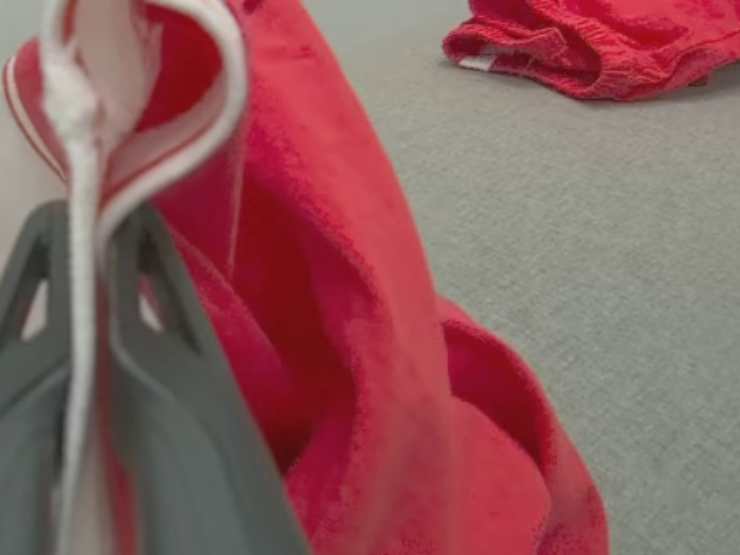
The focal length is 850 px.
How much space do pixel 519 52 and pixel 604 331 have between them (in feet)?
0.80

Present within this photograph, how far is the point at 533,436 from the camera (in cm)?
25.4

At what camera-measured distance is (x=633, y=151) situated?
482 millimetres

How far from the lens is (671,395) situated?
0.35 meters

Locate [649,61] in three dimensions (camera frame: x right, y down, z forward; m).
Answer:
(0.149, -0.121, 0.515)

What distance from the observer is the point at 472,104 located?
0.53 metres

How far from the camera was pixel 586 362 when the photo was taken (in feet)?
1.17

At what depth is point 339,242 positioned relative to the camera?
0.412 ft

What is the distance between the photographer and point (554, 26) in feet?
1.76

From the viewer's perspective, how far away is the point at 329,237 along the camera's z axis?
126 mm

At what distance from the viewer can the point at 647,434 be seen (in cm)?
33.2

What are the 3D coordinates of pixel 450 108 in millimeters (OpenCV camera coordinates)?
(45, -101, 523)

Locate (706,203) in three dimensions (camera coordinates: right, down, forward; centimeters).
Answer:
(14.9, -3.7, 44.6)
